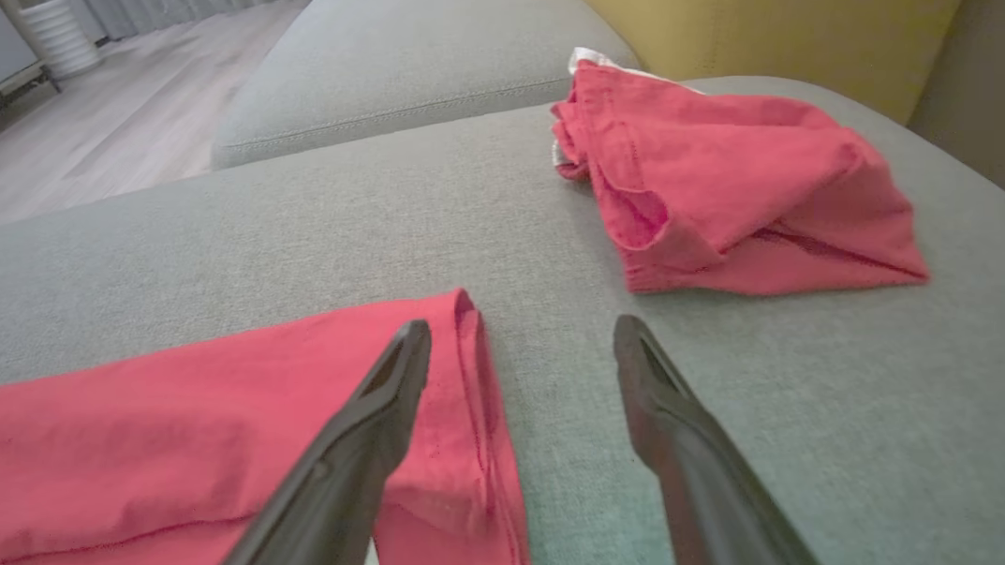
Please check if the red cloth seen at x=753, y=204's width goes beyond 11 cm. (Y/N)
Y.
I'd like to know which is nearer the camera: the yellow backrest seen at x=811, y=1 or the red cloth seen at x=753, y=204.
red cloth
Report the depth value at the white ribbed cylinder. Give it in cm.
229.4
